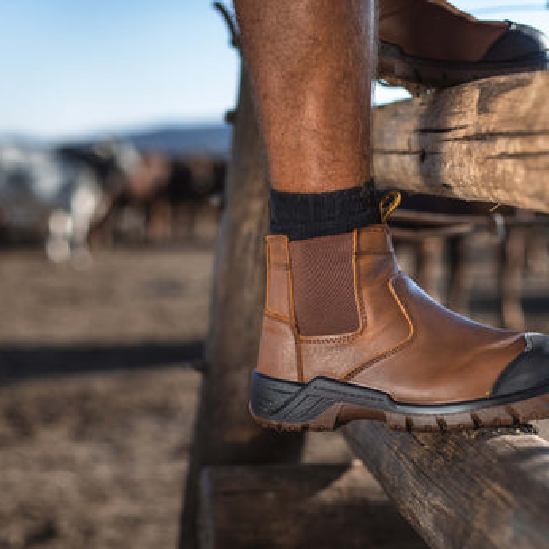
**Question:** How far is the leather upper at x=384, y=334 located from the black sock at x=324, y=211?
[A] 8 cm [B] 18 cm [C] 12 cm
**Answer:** C

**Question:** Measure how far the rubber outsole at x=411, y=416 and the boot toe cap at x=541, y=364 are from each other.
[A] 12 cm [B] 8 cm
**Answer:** A

